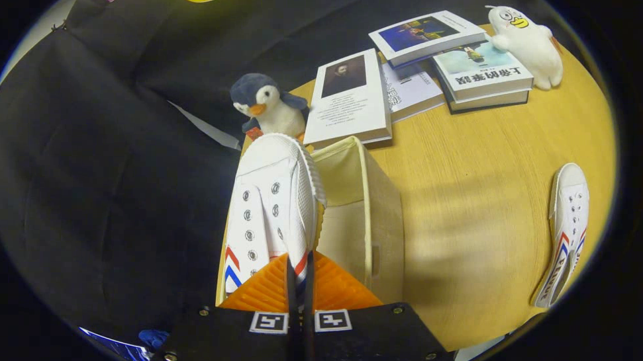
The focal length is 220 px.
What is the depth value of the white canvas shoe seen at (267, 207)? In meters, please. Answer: 0.148 m
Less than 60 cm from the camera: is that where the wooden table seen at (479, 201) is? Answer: Yes
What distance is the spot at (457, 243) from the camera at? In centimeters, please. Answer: 25.9 cm
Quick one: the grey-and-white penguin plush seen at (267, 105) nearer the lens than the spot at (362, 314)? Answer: No
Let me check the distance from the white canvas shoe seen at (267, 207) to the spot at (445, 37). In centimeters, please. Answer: 45.4 cm
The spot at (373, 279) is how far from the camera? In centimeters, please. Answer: 15.9 cm
